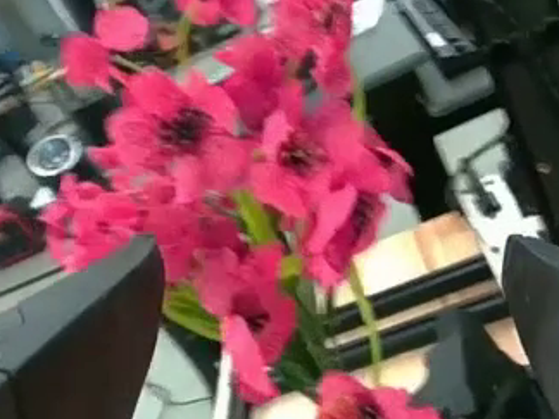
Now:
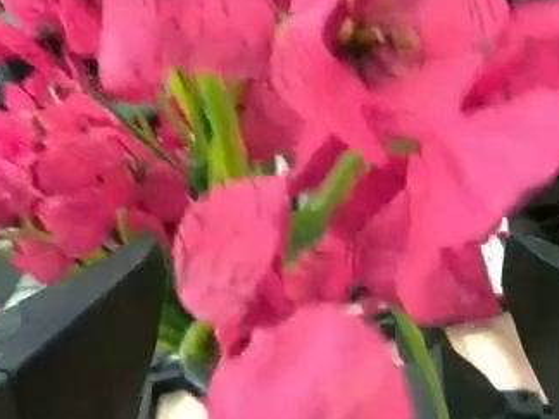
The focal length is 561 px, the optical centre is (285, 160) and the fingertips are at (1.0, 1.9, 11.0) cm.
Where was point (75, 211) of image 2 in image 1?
[168, 253]
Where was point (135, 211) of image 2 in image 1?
[205, 249]
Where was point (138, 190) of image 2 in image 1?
[207, 235]
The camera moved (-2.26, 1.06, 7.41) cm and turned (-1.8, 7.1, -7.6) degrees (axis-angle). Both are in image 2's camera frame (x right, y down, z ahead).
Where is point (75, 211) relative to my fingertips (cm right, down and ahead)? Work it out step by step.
Match in image 1: (168, 253)
Lens distortion: small
With the camera's turn undone = (168, 253) rotated by (1.8, -7.1, 7.6) degrees = (83, 217)
Disparity in x = 83 - 75 = 8 px, too small to triangulate
Estimated depth ≈ 13.9 cm
Right of the camera = (x - centre x) * depth / focal length = (75 - 285) * 13.9 / 561 = -5.2 cm
Down from the camera = (y - centre y) * depth / focal length = (211 - 160) * 13.9 / 561 = 1.3 cm
From the fingertips = (right, down, depth) - fingertips = (-5.2, 1.3, 13.9) - (1.0, 1.9, 11.0) = (-6.2, -0.6, 2.9) cm
Between the fingers? no
